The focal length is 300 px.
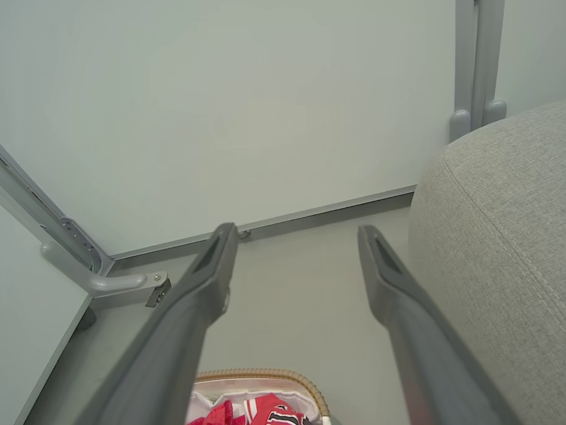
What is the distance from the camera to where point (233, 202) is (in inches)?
28.99

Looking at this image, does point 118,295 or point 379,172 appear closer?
point 379,172

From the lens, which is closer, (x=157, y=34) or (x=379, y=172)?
(x=157, y=34)

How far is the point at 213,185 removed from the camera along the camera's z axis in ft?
2.318

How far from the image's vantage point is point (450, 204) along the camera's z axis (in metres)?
0.313

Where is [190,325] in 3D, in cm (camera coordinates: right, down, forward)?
(-2.2, 2.7, 7.3)

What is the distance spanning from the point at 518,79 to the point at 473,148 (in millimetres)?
359

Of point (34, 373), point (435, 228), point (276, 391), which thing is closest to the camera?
point (435, 228)

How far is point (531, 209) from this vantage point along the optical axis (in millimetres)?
242

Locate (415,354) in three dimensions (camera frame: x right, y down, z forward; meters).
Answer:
(0.029, 0.032, 0.067)

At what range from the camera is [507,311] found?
226 millimetres

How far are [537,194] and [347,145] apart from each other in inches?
16.46

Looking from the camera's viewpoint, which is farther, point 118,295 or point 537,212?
point 118,295

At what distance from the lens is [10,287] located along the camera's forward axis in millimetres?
580

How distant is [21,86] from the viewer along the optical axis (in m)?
0.564

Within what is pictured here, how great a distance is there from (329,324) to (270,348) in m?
0.123

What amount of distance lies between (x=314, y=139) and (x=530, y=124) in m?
0.379

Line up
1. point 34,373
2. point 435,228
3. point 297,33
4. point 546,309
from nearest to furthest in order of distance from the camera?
1. point 546,309
2. point 435,228
3. point 297,33
4. point 34,373

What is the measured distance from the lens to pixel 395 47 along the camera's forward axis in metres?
0.519

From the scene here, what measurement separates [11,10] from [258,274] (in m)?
0.687

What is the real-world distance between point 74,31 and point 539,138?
69.3cm

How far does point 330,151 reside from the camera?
64.7cm

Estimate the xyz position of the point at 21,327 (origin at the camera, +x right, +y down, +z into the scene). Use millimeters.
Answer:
(-517, 228, 585)
